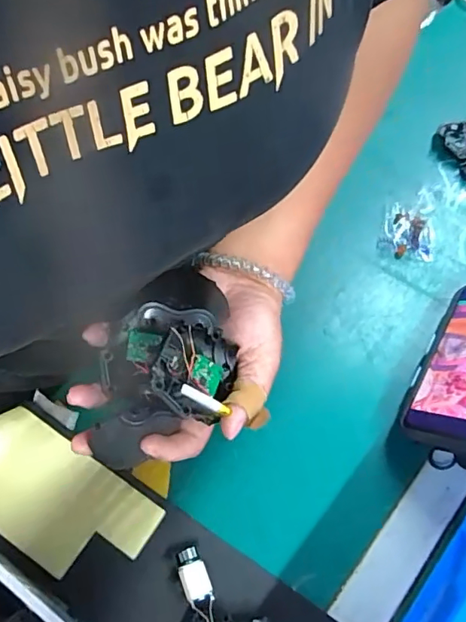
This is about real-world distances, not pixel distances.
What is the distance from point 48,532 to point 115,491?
0.204 ft

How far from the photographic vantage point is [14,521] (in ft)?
1.292

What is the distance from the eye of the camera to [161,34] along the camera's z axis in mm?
162

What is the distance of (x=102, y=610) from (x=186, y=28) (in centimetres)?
39.3

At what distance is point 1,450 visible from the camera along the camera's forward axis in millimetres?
422

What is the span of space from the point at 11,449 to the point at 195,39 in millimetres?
377

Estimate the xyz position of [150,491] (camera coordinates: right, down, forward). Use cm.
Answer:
(-7.2, 15.7, 42.2)

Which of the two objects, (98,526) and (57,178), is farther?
(98,526)

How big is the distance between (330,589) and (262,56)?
380mm

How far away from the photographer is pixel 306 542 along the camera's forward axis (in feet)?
1.345

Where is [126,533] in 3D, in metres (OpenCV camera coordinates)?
(-0.089, 0.186, 0.401)

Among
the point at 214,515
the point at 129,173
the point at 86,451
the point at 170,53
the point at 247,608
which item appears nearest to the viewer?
the point at 170,53

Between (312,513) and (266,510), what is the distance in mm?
39

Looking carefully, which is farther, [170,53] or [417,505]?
[417,505]

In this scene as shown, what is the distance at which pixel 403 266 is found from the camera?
0.542 metres

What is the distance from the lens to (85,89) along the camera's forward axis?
164 mm

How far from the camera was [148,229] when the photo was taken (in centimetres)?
21.6

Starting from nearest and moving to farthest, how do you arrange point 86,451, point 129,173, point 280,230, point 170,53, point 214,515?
point 170,53, point 129,173, point 86,451, point 280,230, point 214,515

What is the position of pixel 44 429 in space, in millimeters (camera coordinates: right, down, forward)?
(-170, 107, 432)

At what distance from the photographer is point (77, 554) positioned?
15.30 inches

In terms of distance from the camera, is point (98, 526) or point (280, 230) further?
point (98, 526)

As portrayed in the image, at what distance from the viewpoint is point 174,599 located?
383 mm

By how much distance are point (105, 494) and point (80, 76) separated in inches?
13.68
